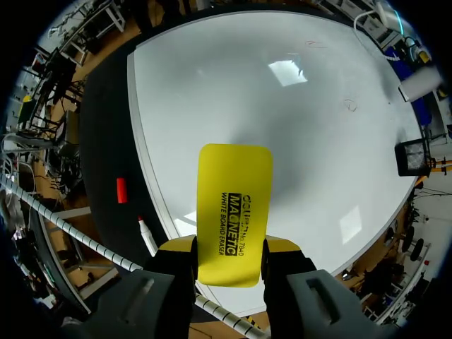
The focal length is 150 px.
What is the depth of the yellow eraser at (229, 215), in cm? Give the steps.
Actual size ≈ 4.3 cm
Edges: (197, 214), (267, 217)
Size in the image = √((267 - 197)² + (217 - 214)²) = 70 px
Depth = focal length × actual size / size in the image = 150 × 4.3 / 70 = 9.2 cm
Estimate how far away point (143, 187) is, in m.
0.183
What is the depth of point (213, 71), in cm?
18.5
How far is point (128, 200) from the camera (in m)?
0.184
